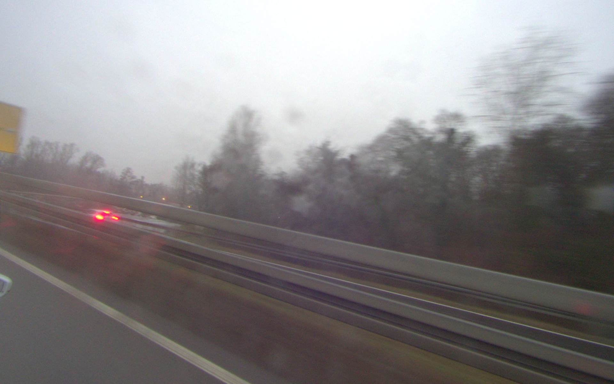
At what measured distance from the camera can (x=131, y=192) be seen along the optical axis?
17.2 feet

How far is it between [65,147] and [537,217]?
101 ft

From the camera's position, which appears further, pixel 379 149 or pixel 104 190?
pixel 379 149

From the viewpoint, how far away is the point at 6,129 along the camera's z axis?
1501 centimetres

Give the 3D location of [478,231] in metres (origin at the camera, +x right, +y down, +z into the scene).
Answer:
(11.82, 2.04, 21.88)

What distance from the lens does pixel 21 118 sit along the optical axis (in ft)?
50.6

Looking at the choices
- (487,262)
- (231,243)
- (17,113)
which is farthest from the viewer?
(487,262)

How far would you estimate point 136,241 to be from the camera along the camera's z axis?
15.5 ft

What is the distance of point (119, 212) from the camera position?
18.9 ft

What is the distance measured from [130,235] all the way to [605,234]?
70.8ft

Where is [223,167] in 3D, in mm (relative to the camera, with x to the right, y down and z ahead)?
(-13152, -4901, 48985)

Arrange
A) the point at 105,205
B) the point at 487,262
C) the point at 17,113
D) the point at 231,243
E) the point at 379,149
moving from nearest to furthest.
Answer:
the point at 231,243 < the point at 105,205 < the point at 17,113 < the point at 487,262 < the point at 379,149

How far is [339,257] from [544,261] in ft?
42.6

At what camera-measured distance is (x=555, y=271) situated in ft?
64.4

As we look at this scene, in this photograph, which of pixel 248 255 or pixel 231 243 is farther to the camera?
pixel 248 255

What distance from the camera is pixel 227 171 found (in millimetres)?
49516

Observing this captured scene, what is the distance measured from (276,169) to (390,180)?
22841 mm

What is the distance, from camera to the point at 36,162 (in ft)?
52.0

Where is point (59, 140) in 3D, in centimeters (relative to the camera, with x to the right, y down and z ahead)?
(-1291, -303, 1640)

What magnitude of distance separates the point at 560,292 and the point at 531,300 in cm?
174

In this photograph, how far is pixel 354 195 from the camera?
44.4 m

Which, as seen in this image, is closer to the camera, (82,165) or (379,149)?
(82,165)

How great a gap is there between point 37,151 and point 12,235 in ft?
41.6
